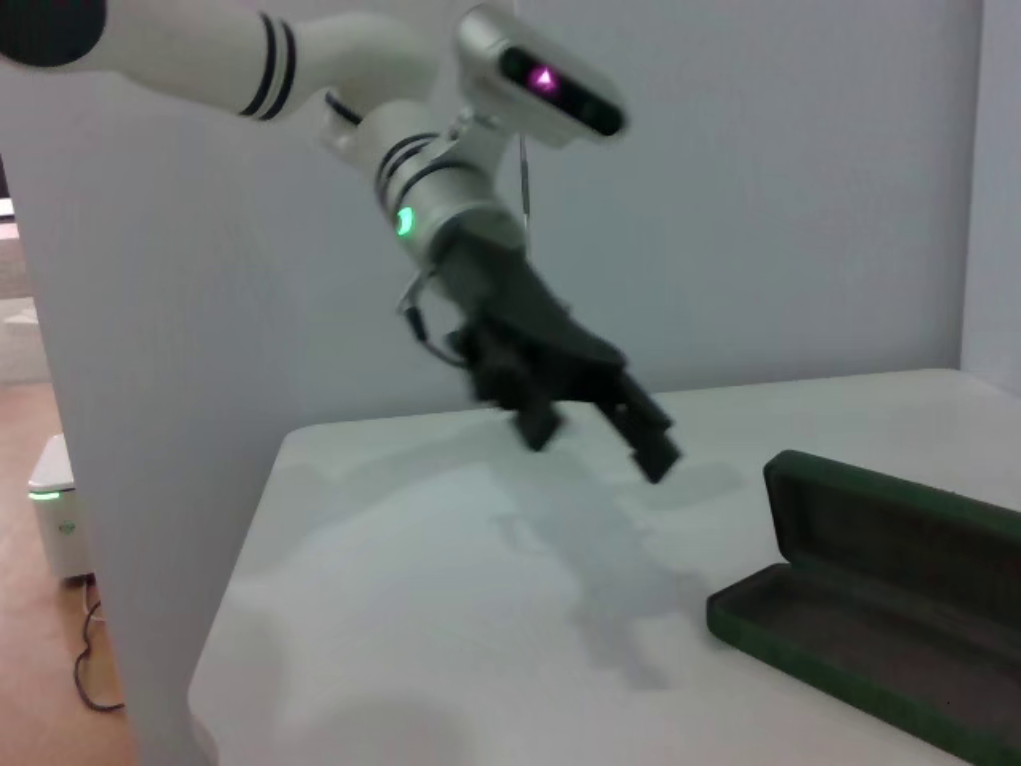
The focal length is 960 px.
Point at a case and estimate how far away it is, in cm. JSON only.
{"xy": [862, 613], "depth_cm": 46.6}
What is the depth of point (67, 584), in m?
1.897
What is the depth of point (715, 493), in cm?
64.5
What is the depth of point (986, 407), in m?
0.794
